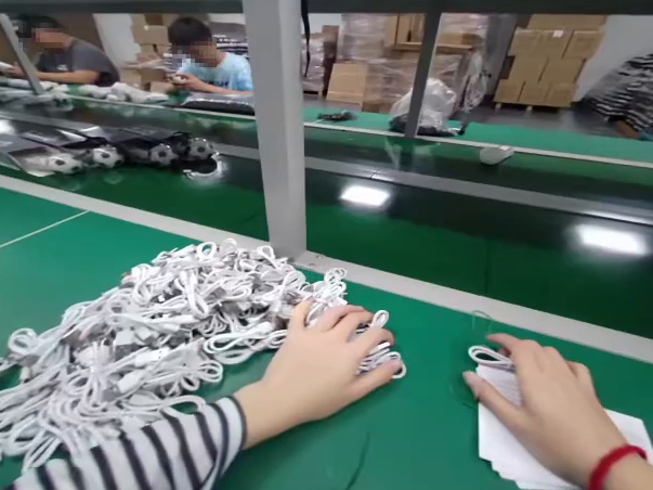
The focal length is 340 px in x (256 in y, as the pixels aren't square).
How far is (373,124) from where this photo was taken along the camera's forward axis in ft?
4.059

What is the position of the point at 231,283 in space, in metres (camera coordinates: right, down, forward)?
(-0.107, 0.055, 0.407)

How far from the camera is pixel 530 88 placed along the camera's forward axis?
4138 mm

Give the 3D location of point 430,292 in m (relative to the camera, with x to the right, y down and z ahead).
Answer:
(0.133, 0.078, 0.453)

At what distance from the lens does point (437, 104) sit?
3.055 feet

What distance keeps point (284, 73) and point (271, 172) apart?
0.140 m

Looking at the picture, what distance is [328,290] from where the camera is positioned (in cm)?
41.7

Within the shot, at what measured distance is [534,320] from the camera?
0.412 meters

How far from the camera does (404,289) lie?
1.502 ft

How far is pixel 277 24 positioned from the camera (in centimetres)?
25.4

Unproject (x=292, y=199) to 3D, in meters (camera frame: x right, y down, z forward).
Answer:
(-0.042, -0.075, 0.416)

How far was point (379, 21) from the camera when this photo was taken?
326.7 cm

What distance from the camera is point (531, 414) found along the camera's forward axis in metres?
0.304
